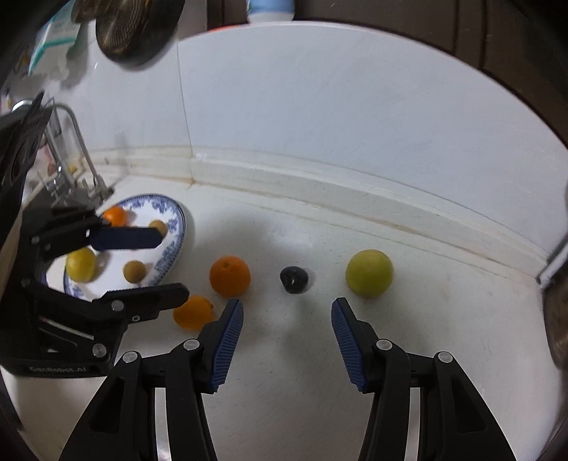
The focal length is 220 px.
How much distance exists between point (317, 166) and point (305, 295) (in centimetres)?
16.5

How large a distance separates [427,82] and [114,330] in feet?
1.049

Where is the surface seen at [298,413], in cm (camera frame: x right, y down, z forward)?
(1.0, 13.7, 13.9)

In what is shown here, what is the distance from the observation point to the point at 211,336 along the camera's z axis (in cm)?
8.5

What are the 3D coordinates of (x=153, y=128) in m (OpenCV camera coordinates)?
(-0.236, -0.206, 0.299)

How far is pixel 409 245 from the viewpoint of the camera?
26.1cm

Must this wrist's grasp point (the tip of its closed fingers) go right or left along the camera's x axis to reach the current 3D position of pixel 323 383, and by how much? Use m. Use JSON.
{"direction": "right", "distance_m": 0.031}

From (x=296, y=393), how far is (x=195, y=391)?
0.420ft

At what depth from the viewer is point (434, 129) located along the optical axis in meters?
0.181

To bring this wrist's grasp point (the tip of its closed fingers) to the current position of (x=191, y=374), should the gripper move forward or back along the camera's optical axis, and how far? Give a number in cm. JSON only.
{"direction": "back", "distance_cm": 6.7}

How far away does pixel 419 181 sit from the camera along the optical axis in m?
0.236

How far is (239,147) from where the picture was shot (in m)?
0.289

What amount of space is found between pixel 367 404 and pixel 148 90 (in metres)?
0.501

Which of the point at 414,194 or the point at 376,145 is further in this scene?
the point at 414,194

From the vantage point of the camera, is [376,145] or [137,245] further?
[376,145]

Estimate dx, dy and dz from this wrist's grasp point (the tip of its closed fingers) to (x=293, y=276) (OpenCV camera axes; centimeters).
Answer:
(0.6, -0.7, 7.5)

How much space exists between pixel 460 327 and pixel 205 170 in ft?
1.374

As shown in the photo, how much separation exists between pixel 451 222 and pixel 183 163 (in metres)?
0.424

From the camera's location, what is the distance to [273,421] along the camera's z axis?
13.4 cm

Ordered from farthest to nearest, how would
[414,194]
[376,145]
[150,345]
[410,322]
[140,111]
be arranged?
1. [140,111]
2. [414,194]
3. [376,145]
4. [410,322]
5. [150,345]

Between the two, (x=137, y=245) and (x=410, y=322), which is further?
(x=410, y=322)

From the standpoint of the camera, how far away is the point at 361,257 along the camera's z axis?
201 mm

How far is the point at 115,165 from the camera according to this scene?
1.252 ft

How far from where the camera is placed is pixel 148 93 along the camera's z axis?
24.5cm

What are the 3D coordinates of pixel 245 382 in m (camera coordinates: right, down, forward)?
(-0.034, 0.116, 0.157)

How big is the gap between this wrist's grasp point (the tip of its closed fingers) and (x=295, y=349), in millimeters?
75

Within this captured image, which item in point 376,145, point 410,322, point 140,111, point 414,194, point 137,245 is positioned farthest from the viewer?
point 140,111
